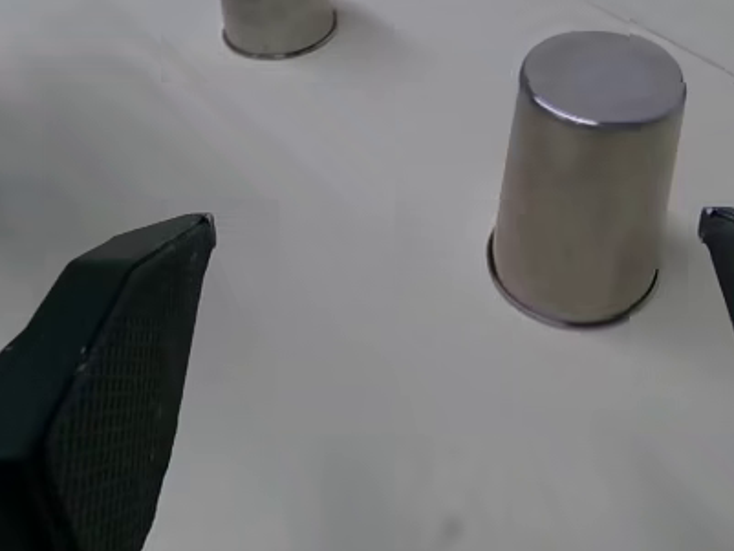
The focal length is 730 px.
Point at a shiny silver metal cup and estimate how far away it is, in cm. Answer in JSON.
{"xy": [601, 96], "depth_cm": 19.2}
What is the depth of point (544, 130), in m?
0.196
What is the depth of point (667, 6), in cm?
36.8
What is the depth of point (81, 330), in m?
0.066
